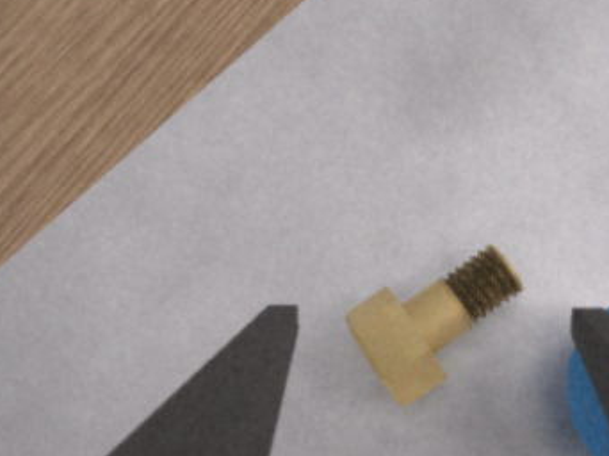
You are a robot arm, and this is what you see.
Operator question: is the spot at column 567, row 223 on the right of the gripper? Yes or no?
yes
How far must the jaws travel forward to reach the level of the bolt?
about 5.9 cm
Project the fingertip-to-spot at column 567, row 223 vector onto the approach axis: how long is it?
about 9.7 cm
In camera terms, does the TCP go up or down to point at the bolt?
down
